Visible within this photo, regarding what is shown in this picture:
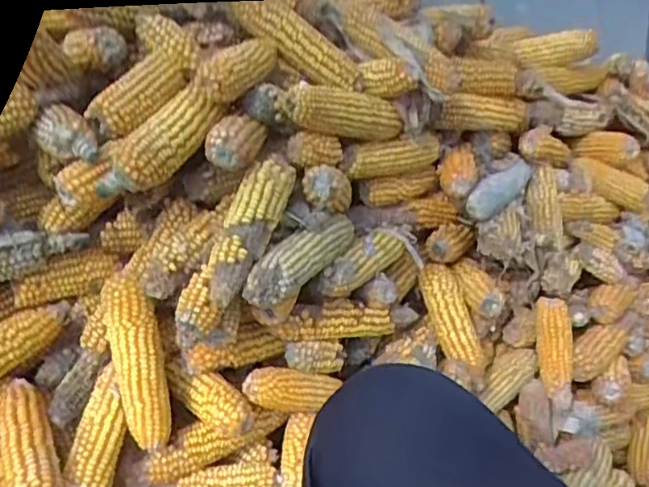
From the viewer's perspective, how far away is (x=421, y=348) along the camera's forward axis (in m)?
0.806

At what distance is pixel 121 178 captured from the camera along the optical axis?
56.2 centimetres

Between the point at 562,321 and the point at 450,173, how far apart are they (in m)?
0.261

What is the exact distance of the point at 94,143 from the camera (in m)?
0.597

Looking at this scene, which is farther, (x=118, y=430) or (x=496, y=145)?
(x=496, y=145)

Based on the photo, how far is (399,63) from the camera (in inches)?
25.74

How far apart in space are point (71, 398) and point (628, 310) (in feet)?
2.630

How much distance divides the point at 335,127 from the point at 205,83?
0.142 m

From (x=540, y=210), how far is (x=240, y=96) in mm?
451

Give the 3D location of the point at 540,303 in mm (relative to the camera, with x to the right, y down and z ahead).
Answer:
(292, 81, 864)

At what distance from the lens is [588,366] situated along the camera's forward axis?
0.881 meters

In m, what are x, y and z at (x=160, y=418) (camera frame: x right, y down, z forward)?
(-0.164, 0.176, 0.641)

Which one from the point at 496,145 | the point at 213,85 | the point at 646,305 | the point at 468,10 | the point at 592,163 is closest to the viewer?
the point at 213,85

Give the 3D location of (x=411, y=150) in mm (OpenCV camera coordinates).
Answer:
(103, -110, 756)

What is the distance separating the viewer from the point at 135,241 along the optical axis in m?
0.705

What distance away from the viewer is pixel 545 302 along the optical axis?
0.859 metres

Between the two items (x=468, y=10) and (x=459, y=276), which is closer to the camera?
(x=468, y=10)

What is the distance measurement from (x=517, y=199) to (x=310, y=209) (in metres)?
0.320

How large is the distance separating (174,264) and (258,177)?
0.117 meters

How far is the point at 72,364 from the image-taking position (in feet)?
2.246

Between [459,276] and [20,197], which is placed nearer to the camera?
[20,197]

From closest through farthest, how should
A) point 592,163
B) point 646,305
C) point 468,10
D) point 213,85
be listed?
point 213,85
point 468,10
point 592,163
point 646,305

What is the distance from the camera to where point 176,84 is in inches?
24.55
